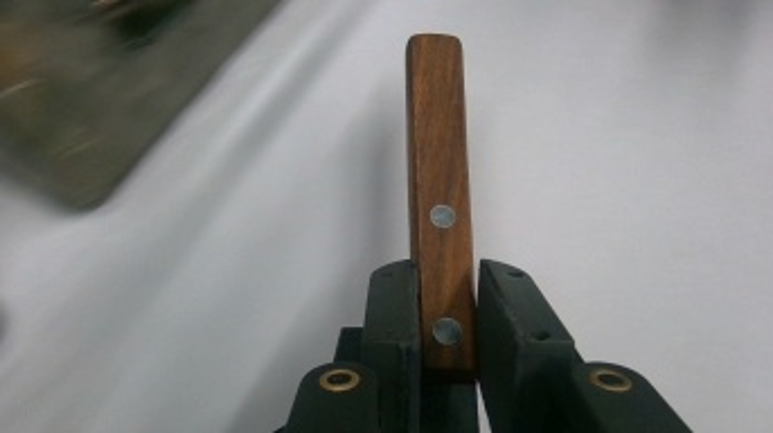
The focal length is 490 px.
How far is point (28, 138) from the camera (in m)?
0.114
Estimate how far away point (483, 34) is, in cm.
20.0
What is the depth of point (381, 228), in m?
0.154
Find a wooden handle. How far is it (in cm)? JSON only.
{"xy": [438, 197], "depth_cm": 9.9}
